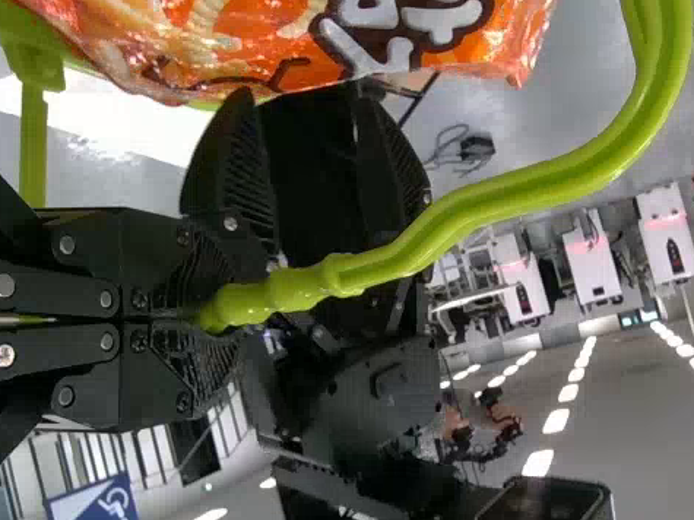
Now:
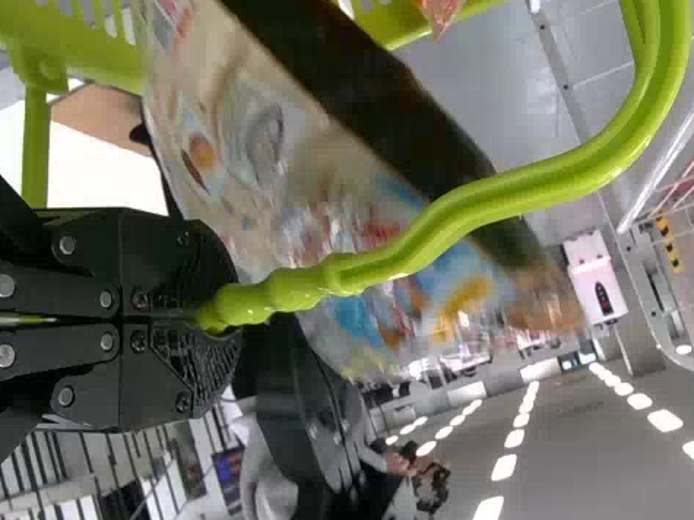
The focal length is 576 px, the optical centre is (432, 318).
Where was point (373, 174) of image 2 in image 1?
moved
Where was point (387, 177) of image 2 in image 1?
moved
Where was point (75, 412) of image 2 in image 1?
on the gripper
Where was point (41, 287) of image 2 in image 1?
on the gripper
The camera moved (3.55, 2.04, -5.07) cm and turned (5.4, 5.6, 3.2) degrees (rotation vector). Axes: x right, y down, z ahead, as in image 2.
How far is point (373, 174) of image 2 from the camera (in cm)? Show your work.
Match in image 1: it moved, so can't triangulate
Estimated depth ≈ 17.7 cm
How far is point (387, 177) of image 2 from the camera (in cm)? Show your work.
Match in image 1: it moved, so can't triangulate
Estimated depth ≈ 17.6 cm
